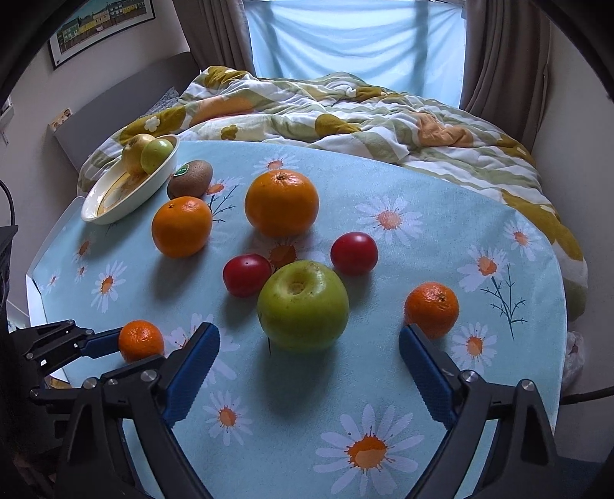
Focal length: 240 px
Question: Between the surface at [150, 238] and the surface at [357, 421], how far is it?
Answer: I'd say 257 mm.

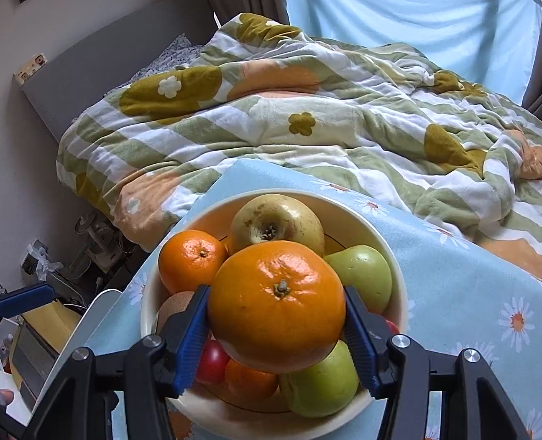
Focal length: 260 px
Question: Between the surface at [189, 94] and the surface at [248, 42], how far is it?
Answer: I'd say 320 mm.

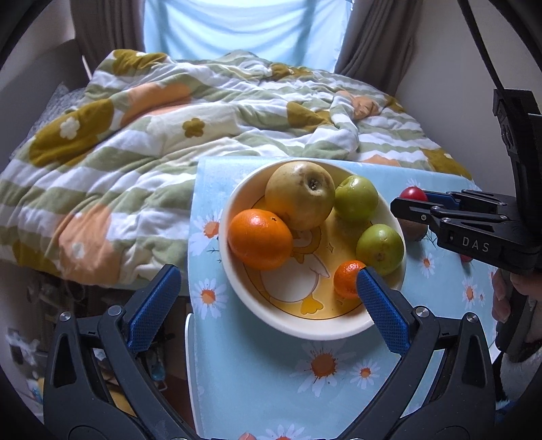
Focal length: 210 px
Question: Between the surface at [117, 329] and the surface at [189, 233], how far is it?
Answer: I'd say 162 mm.

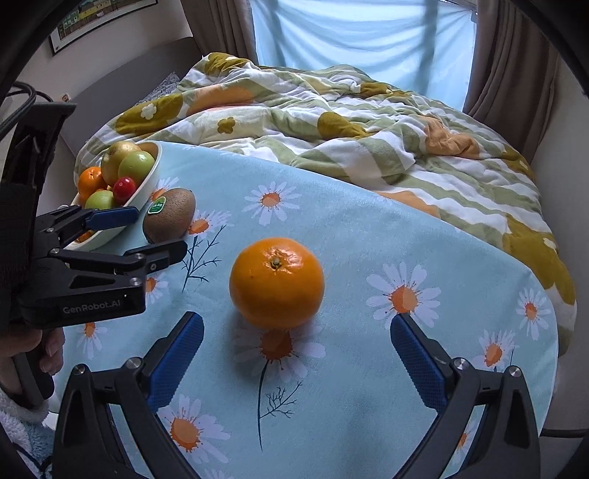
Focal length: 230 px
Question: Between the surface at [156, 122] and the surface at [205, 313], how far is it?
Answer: I'd say 925 mm.

